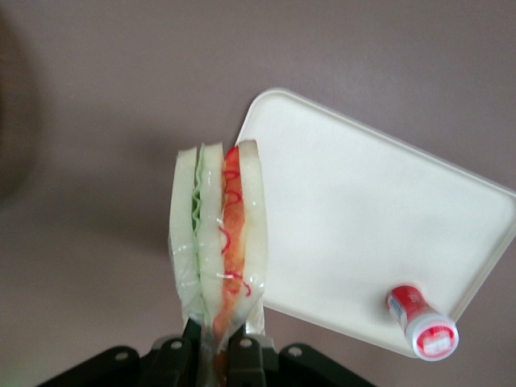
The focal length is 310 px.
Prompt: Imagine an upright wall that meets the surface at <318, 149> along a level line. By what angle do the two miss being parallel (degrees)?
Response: 89°

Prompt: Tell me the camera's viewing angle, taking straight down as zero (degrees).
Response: 14°

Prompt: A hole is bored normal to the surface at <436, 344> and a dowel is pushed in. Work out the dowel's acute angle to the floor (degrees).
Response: 77°

